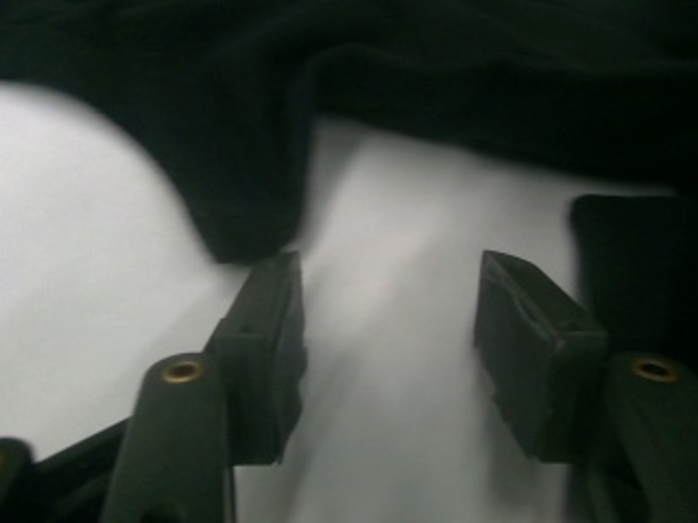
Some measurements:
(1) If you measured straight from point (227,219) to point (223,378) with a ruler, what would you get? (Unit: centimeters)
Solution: 4.3 cm
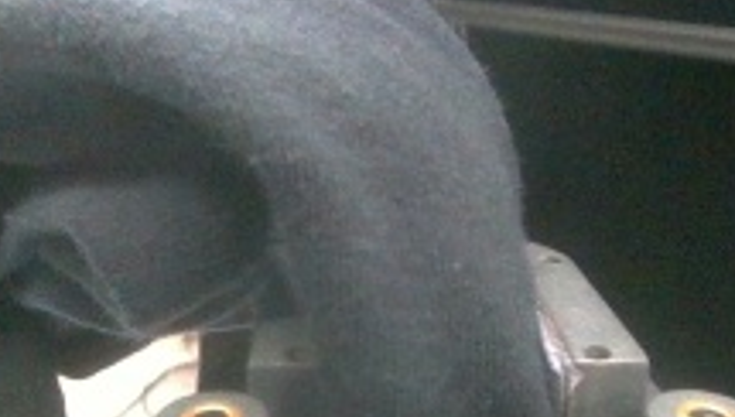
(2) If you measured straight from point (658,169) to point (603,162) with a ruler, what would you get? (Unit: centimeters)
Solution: 9.3 cm
